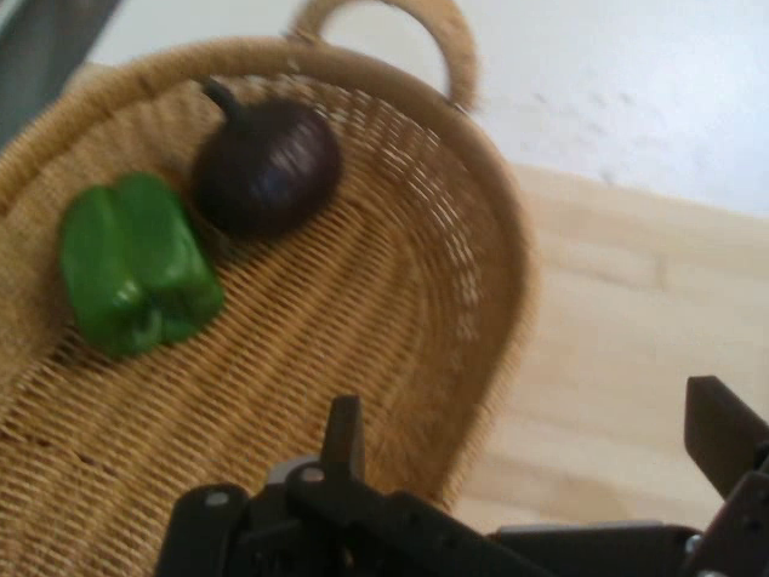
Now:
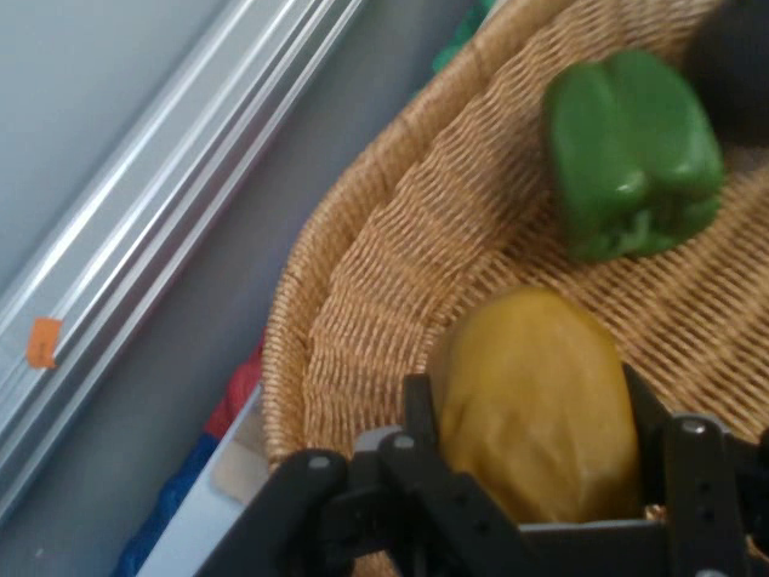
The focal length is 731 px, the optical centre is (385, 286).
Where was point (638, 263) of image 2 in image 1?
[174, 348]
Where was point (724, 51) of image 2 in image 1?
[208, 171]
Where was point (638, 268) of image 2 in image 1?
[174, 353]
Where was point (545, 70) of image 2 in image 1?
[74, 187]
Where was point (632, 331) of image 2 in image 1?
[170, 409]
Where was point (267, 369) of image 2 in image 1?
out of view
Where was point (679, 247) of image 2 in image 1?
[208, 329]
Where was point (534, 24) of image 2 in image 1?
[50, 153]
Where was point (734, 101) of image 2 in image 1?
[222, 210]
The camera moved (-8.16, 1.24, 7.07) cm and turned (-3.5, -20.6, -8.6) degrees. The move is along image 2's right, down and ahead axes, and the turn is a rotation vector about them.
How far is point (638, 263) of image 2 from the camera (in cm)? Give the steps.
Same point in image 1: (174, 348)
Lens distortion: small
With the camera's turn undone = (174, 348) rotated by (3.5, 20.6, 8.6) degrees = (439, 290)
Parallax in x = 439 − 638 = -199 px
Pixels from centre = 439 − 385 = 54 px
Depth = (focal length × move right − pixels from centre × move ahead) ÷ parallax = (731 × (-8.16) − 54 × 7.07) ÷ (-199) = (-5964.96 − 381.78) ÷ (-199) = -6346.74 ÷ (-199) = 31.9 cm
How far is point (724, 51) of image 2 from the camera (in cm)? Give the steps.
Same point in image 1: (208, 171)
Lens distortion: small
With the camera's turn undone = (208, 171) rotated by (3.5, 20.6, 8.6) degrees = (496, 121)
Parallax in x = 496 − 724 = -228 px
Pixels from centre = 496 − 385 = 111 px
Depth = (focal length × move right − pixels from centre × move ahead) ÷ parallax = (731 × (-8.16) − 111 × 7.07) ÷ (-228) = (-5964.96 − 784.77) ÷ (-228) = -6749.73 ÷ (-228) = 29.6 cm
